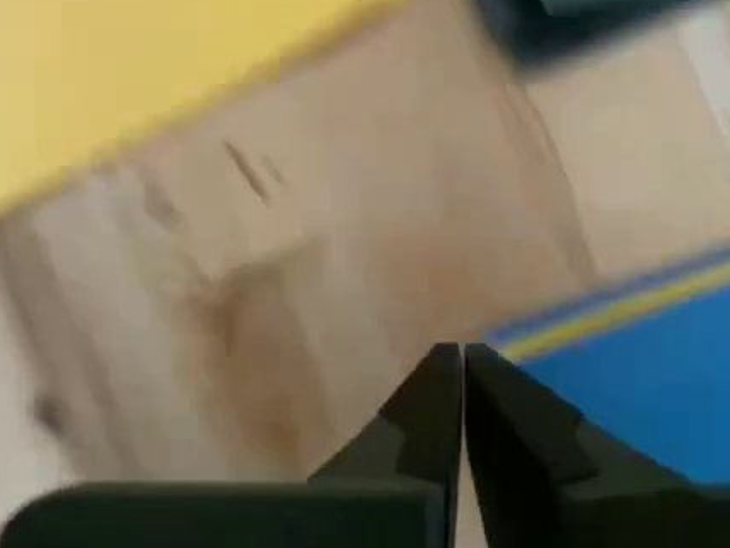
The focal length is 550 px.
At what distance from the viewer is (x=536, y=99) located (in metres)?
0.121

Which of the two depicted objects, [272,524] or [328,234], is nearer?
[272,524]

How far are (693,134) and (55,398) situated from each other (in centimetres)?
15.7

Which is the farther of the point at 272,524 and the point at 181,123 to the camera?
the point at 181,123

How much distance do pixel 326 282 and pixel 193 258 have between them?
31mm

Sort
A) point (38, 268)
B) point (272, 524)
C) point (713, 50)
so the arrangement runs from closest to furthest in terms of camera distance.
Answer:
point (272, 524) < point (713, 50) < point (38, 268)

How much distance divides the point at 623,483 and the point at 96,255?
122mm

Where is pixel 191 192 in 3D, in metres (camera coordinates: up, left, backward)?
(0.019, 0.040, -0.132)

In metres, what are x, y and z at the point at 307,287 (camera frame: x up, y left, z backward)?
(-0.003, 0.013, -0.129)

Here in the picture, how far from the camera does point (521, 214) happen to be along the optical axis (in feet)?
0.396

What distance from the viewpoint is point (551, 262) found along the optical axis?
120mm

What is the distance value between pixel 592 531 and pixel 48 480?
0.130m

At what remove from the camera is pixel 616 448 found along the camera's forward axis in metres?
0.063

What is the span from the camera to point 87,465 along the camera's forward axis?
0.440 ft

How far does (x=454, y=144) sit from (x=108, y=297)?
0.087 m

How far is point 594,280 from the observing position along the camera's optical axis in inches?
4.69

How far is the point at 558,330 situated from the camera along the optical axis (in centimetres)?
11.9

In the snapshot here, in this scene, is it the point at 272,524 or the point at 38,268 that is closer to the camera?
the point at 272,524

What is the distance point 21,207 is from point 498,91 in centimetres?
11.4

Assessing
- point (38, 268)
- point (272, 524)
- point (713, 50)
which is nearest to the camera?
point (272, 524)

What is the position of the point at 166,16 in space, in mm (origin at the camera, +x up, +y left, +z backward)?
(57, 43, -126)

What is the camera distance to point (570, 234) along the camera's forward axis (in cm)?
11.9

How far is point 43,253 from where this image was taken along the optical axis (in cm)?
13.6
